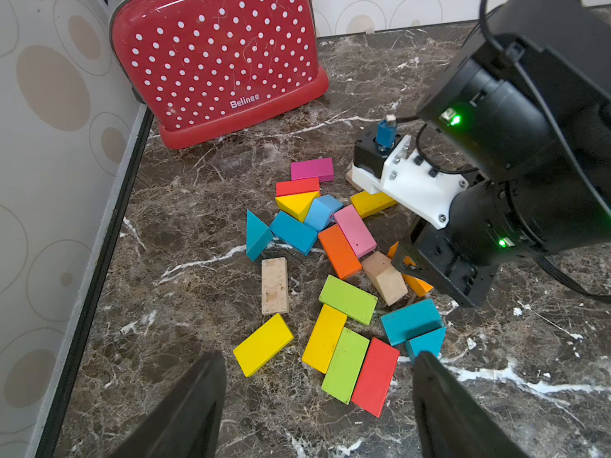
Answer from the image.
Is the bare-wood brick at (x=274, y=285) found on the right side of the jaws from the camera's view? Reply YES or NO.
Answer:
NO.
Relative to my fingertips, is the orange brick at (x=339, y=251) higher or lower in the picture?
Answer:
Higher.
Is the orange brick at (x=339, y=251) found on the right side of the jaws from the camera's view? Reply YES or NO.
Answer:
YES.
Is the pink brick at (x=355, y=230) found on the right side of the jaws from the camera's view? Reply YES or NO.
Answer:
YES.
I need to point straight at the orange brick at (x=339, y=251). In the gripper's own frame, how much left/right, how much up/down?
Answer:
Right by 3.0 centimetres and down by 10.7 centimetres.
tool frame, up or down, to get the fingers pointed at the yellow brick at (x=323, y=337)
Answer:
Down.
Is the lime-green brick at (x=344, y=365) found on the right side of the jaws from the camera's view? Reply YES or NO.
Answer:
YES.
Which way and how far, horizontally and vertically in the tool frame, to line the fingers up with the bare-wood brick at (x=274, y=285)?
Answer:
Left by 4.8 centimetres and down by 13.4 centimetres.
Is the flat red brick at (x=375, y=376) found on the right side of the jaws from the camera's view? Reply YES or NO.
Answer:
YES.
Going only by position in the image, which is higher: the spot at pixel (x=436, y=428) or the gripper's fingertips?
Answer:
The gripper's fingertips.
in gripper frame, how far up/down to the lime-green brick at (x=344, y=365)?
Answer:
Down by 17.2 centimetres.
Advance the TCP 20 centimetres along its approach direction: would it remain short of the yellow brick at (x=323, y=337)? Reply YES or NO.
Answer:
NO.
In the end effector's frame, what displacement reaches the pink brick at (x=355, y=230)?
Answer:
Right by 5.0 centimetres, down by 9.1 centimetres and forward by 23.5 centimetres.
